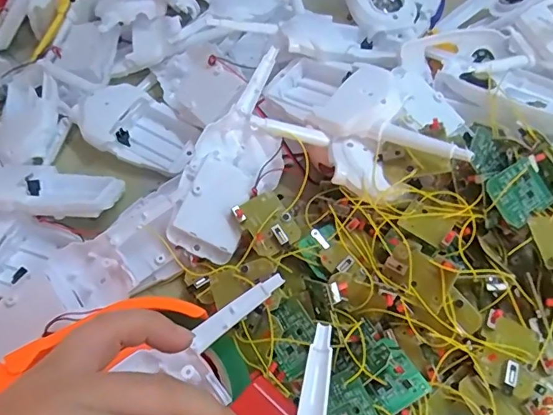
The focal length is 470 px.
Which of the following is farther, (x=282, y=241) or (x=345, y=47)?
(x=345, y=47)

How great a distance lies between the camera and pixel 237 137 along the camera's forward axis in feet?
1.171

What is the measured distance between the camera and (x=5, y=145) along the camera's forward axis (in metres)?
0.392

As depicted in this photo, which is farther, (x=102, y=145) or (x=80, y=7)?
(x=80, y=7)

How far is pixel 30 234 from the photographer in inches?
13.92

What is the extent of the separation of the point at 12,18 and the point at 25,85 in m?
0.072

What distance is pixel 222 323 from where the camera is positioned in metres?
0.251

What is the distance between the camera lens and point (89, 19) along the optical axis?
450 mm

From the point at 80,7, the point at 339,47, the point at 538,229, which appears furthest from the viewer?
the point at 80,7

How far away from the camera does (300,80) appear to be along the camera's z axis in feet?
1.244

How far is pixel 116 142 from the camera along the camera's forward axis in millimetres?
384

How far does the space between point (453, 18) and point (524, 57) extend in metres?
0.099

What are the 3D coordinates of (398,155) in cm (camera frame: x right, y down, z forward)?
(8.1, -3.5, 31.2)

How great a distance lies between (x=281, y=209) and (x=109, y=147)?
158 mm

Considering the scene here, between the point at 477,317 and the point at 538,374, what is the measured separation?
0.045 meters

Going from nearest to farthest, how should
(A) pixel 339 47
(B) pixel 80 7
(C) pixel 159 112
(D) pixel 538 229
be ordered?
(D) pixel 538 229, (A) pixel 339 47, (C) pixel 159 112, (B) pixel 80 7

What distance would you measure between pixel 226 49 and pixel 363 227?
23.5 centimetres

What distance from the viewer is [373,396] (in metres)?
0.277

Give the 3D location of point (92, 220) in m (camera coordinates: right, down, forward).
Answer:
(-0.138, 0.010, 0.352)

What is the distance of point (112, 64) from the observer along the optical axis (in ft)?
1.444

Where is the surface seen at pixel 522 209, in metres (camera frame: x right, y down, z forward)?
(0.152, 0.001, 0.291)

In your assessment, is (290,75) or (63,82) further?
(63,82)

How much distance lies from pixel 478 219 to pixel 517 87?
146 mm
